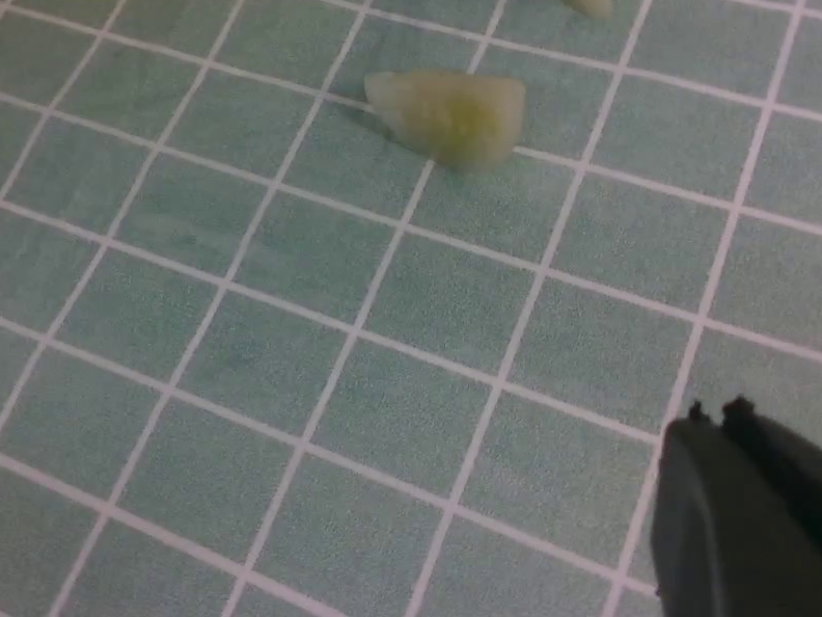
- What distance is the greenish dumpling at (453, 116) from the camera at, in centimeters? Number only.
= 30.2
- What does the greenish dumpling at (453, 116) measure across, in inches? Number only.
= 1.2
